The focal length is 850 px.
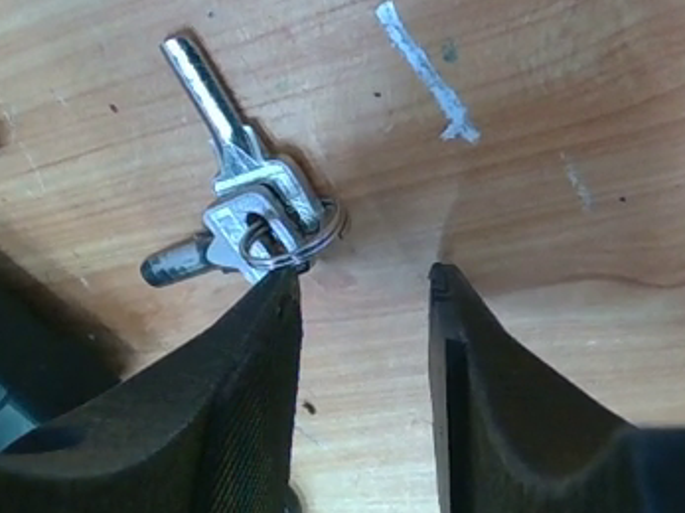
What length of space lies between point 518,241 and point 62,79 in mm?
85

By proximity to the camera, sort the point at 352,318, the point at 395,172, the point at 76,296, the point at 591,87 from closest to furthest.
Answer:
1. the point at 591,87
2. the point at 395,172
3. the point at 352,318
4. the point at 76,296

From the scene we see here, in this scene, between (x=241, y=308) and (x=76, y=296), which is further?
(x=76, y=296)

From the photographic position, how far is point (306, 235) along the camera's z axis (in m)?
0.15

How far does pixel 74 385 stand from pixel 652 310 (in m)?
0.11

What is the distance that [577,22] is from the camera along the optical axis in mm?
115

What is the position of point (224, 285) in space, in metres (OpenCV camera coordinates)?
(-0.023, 0.005, 0.169)

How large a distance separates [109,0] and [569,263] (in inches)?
3.44

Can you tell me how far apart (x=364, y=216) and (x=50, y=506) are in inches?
4.09

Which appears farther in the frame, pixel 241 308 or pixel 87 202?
pixel 87 202

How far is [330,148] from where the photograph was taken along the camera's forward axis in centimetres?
14.2

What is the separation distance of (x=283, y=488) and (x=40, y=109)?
0.271 ft

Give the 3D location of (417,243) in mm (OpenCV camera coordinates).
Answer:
(13, -2, 148)

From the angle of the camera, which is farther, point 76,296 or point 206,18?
point 76,296

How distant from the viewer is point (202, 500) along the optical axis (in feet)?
0.25

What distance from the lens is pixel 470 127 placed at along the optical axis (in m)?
0.13

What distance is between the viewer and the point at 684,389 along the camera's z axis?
0.487 ft

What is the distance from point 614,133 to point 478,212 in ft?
0.09

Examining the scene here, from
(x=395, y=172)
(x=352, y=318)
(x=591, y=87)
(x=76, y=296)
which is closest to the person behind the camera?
(x=591, y=87)

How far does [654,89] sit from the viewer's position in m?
0.12

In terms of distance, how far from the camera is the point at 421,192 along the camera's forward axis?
14.1cm

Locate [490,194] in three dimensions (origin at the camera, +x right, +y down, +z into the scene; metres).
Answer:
(0.024, -0.010, 0.137)

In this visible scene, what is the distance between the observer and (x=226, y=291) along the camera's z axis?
17.0 cm
